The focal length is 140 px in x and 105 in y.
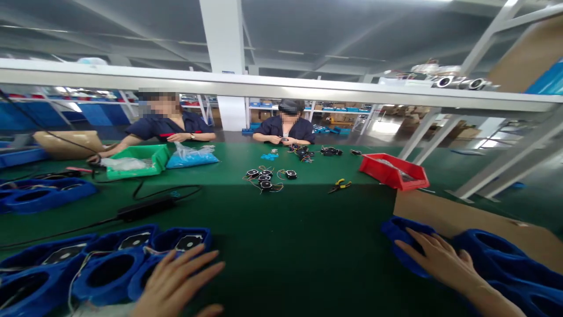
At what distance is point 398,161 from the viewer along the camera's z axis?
0.715 meters

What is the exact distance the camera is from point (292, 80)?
36.3cm

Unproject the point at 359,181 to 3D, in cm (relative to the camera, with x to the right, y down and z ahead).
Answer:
(38.1, 13.1, 65.3)

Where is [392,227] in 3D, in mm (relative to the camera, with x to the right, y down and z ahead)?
(308, 240, 372)

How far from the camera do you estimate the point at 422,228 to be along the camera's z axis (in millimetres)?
358

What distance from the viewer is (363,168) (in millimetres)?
732

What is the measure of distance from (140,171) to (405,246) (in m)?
0.909

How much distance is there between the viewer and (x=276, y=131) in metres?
1.144

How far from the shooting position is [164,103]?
34.57 inches

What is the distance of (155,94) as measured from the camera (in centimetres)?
87.7

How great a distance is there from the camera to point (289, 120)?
1.050 metres

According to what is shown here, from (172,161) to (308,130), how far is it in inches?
37.80

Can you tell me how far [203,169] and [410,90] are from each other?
2.996ft

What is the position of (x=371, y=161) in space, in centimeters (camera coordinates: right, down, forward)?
(45.6, 0.9, 68.0)

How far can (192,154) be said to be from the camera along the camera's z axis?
71.4 cm

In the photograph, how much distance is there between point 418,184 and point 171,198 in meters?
0.947
